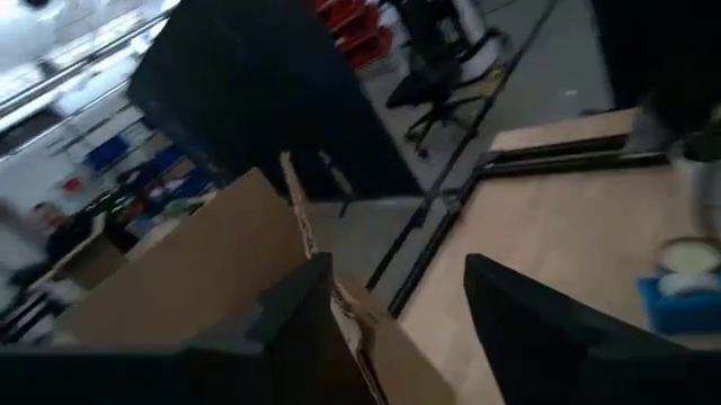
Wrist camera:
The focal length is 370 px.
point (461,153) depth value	2.29 m
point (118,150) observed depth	4.20 m
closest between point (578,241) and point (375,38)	Point (578,241)
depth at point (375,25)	4.03 m
